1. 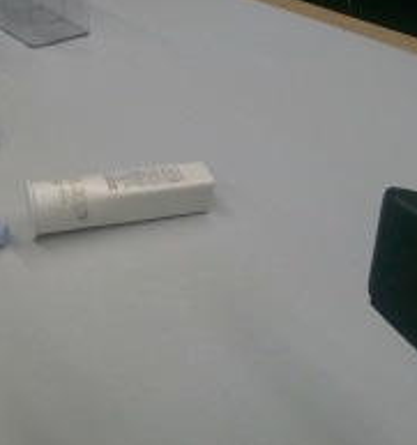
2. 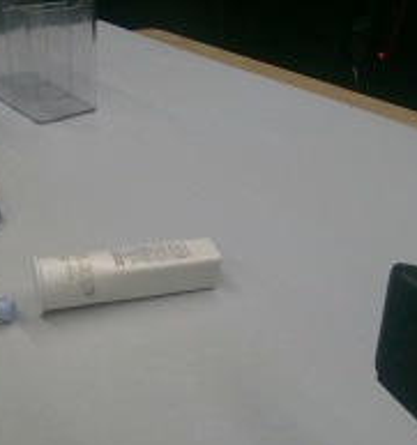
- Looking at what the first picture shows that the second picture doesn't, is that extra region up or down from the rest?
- Down.
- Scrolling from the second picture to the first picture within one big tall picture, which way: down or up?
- Down.
